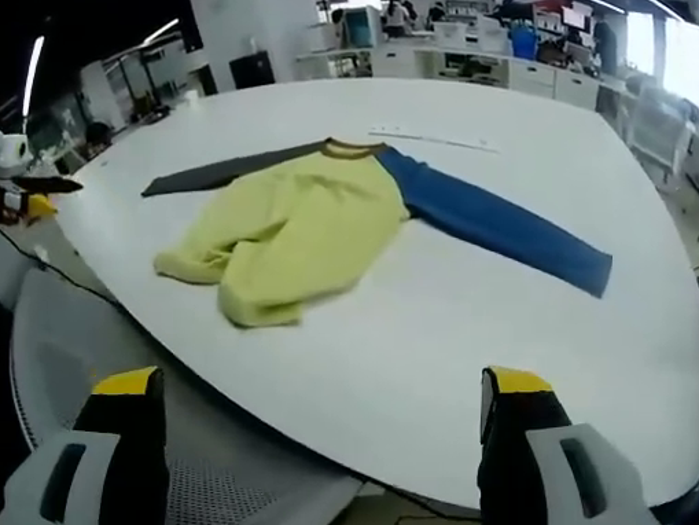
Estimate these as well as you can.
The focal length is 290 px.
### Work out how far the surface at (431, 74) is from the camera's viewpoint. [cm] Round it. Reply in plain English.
Measured from the camera, the surface at (431, 74) is 250 centimeters away.

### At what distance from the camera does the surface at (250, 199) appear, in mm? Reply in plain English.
The surface at (250, 199) appears at a camera distance of 473 millimeters.

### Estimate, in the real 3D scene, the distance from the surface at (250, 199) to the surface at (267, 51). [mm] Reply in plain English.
Going straight from the surface at (250, 199) to the surface at (267, 51) covers 2786 millimeters.

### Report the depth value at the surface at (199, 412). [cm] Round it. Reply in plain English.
The range from the camera to the surface at (199, 412) is 24 centimeters.

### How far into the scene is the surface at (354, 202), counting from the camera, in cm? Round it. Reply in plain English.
The surface at (354, 202) is at a depth of 42 centimeters.

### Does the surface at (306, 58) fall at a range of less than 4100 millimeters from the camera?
yes

